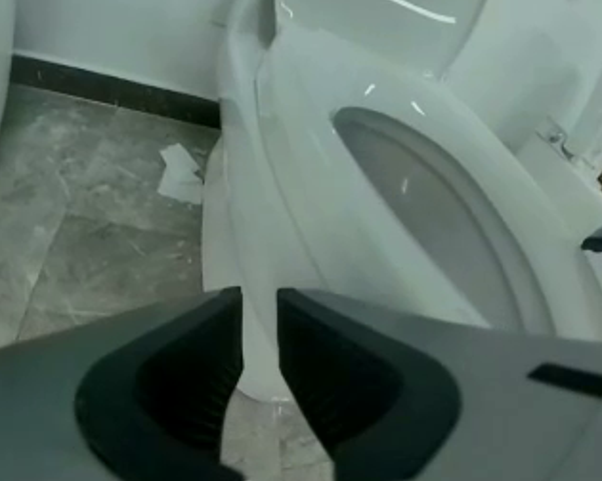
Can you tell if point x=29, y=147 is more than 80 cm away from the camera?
no

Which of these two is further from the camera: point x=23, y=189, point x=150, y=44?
Point x=150, y=44 is the farther one.

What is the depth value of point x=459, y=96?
Around 86.0 cm.

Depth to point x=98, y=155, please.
I'd estimate 54.8 cm.

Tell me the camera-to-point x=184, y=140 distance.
Depth: 70.0 cm.

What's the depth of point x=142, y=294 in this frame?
Roughly 46.9 cm.

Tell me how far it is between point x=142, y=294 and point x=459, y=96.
Looks like 107.8 cm.

